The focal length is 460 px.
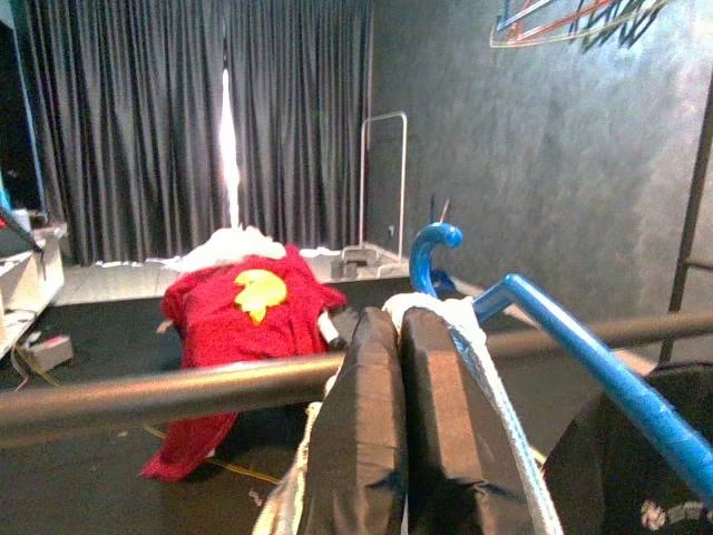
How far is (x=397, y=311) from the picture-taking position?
0.10 metres

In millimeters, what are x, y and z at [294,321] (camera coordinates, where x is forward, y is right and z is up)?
(1378, -202, -156)

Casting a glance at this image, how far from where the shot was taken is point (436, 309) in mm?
96

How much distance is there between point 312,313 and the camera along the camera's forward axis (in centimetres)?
138.7

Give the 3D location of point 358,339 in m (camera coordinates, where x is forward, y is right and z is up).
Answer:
(0.083, -0.001, -0.013)

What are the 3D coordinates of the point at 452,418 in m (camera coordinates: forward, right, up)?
(0.064, 0.013, -0.021)

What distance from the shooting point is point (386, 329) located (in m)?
0.09

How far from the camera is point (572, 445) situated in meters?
0.61

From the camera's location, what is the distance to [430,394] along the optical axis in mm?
67

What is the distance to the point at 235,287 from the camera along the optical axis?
151.1 centimetres

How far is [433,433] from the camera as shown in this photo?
0.06 meters

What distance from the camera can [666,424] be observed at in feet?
0.36

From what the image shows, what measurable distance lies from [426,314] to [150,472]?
1.52 m
